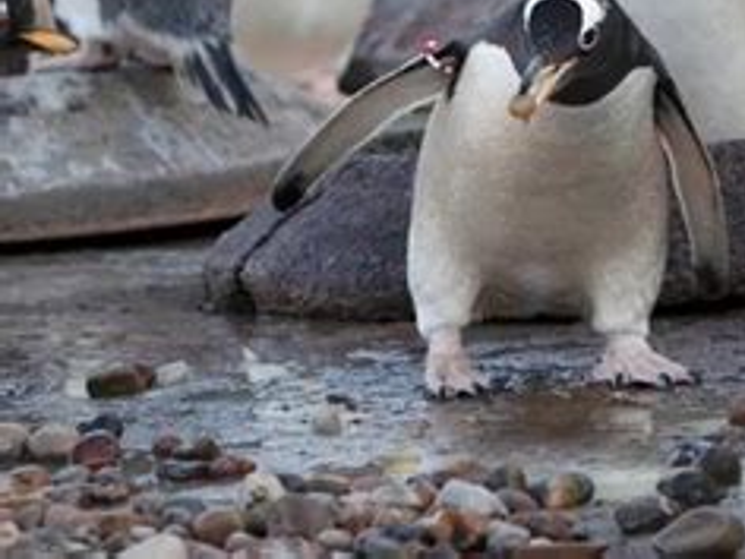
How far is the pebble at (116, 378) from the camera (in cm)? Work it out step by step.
Endpoints: (84, 387), (156, 374)
Real size ≈ 10.8 cm
Apparent size = √((156 - 84)² + (387 - 374)²) = 73 px
Focal length ≈ 9070 px
Depth = focal length × real size / apparent size = 9070 × 10.8 / 73 = 1341.9 cm
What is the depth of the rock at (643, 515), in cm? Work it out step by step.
Endpoints: (613, 514), (673, 514)
Real size ≈ 7.5 cm
Apparent size = 673 - 613 = 60 px
Depth = focal length × real size / apparent size = 9070 × 7.5 / 60 = 1133.8 cm
